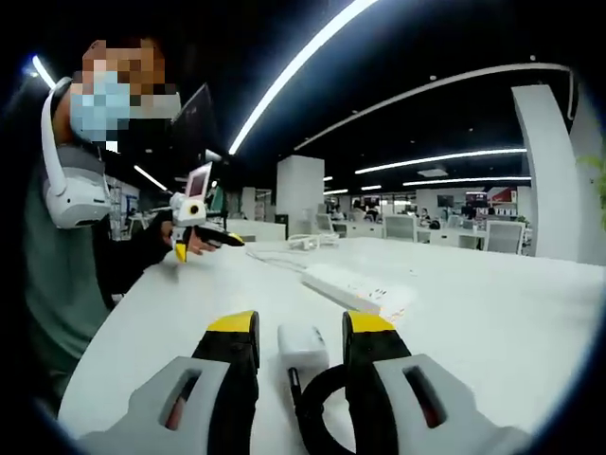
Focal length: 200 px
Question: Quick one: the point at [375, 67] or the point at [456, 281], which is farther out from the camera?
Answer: The point at [375, 67]

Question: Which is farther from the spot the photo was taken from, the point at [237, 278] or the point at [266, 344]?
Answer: The point at [237, 278]

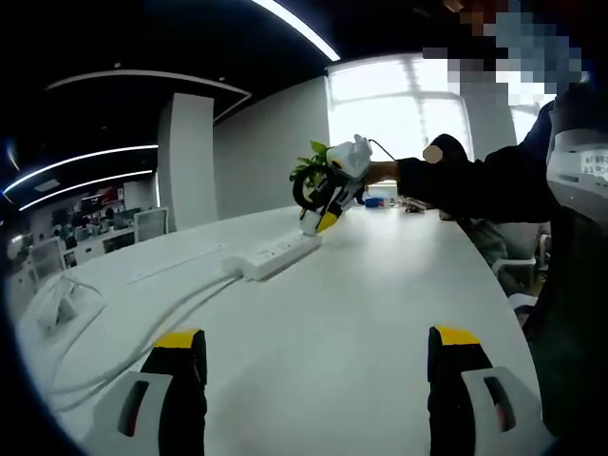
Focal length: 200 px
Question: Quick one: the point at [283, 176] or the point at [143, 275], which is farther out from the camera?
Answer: The point at [283, 176]

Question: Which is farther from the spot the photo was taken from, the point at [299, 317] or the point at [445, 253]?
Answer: The point at [445, 253]

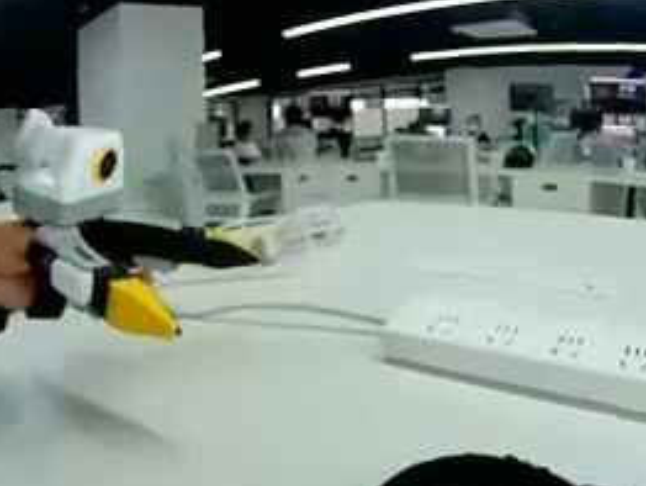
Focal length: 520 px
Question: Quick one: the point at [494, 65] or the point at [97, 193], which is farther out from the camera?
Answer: The point at [494, 65]

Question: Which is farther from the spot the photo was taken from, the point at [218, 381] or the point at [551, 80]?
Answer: The point at [551, 80]

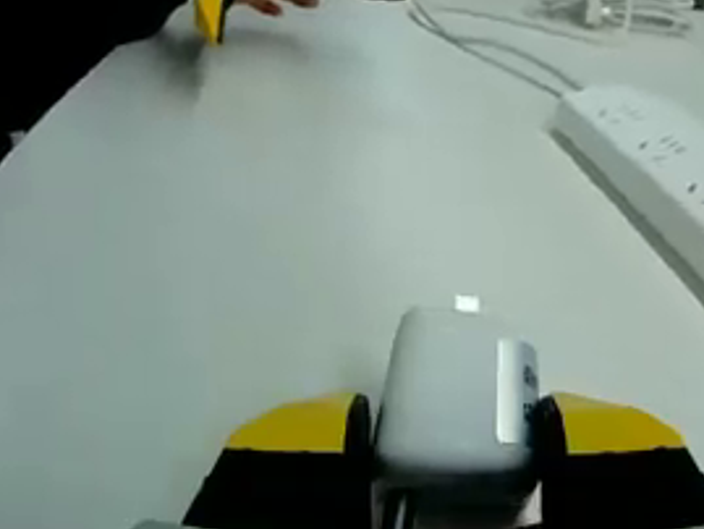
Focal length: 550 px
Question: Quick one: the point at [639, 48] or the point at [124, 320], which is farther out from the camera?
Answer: The point at [639, 48]

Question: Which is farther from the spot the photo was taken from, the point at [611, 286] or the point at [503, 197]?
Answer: The point at [503, 197]

